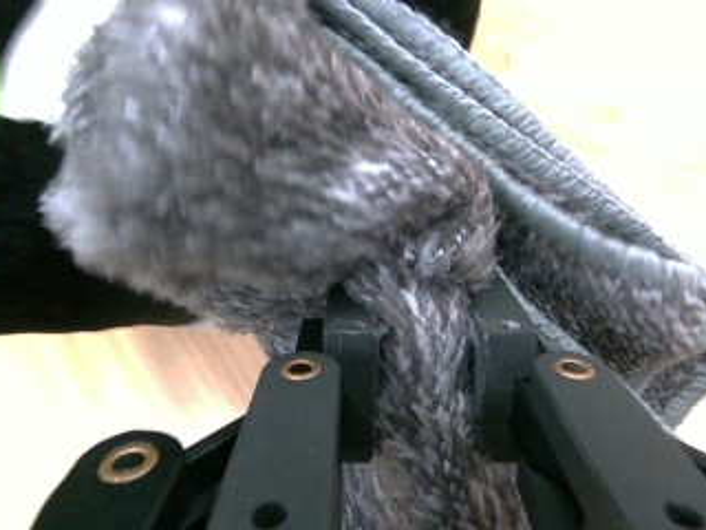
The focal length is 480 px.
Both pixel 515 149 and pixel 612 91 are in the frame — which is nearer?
pixel 515 149

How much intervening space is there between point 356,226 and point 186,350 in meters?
0.133

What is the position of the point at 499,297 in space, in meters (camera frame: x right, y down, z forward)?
(0.026, 0.006, 0.083)

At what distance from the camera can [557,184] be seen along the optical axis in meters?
0.089

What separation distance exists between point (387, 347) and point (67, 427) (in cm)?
17.4

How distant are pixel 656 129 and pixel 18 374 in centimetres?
27.6

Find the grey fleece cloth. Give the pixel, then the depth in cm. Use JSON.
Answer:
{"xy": [345, 188], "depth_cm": 8.1}

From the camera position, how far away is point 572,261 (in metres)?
0.088

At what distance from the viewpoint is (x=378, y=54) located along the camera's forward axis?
0.087 meters

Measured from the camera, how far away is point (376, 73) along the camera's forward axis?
87mm

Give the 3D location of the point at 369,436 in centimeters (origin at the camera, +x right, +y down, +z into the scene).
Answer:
(0.3, 2.7, 7.5)

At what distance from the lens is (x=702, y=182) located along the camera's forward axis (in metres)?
0.152

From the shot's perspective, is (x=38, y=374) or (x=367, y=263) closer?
(x=367, y=263)

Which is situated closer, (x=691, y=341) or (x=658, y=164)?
(x=691, y=341)

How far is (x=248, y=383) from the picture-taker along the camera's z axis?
17.6 centimetres

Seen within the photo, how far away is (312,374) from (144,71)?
0.051m

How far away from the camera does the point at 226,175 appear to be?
0.257ft

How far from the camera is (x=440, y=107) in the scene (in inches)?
3.48
